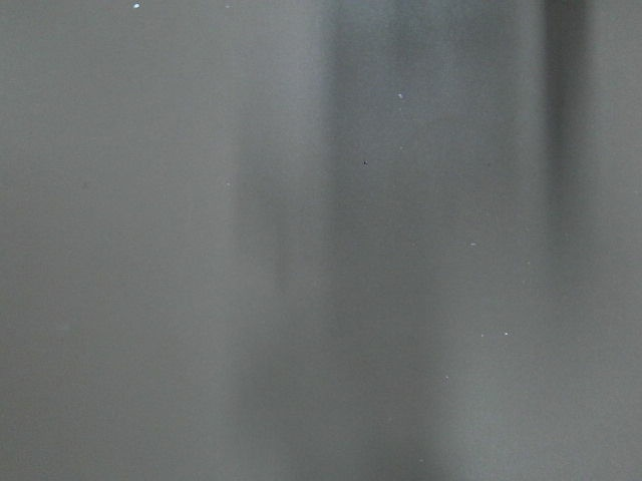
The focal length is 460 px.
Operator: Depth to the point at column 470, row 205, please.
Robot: Roughly 26.5 cm from the viewpoint.
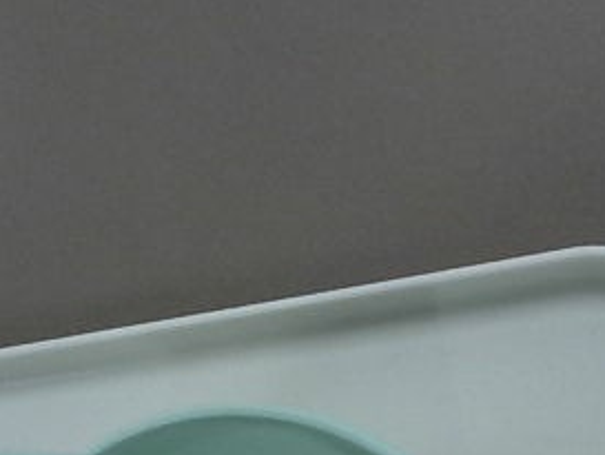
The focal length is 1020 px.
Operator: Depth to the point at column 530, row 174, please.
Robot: Roughly 25.6 cm from the viewpoint.
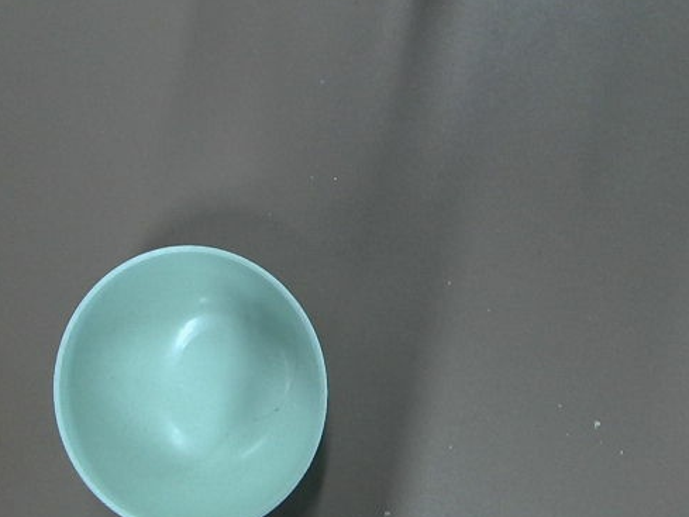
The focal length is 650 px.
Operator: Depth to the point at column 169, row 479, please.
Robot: Roughly 33.0 cm from the viewpoint.
